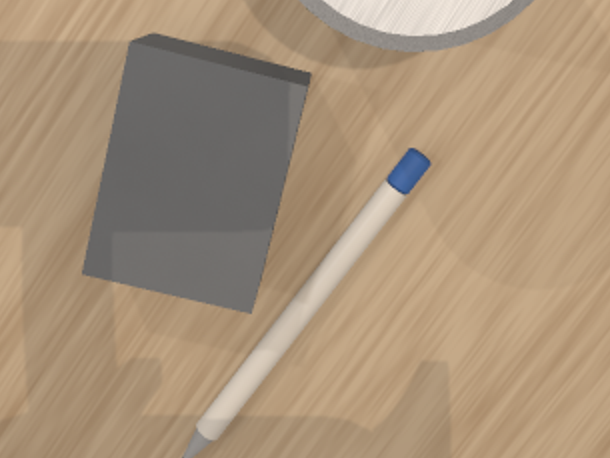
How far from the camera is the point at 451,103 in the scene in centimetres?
33.3

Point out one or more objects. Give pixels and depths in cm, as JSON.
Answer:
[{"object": "block", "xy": [195, 171], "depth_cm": 30.5}, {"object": "pen", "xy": [309, 301], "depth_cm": 34.4}]

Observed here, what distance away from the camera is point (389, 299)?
13.88 inches

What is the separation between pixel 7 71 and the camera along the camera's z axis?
0.337 meters

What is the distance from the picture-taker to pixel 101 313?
0.359 metres

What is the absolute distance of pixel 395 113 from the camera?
335 millimetres
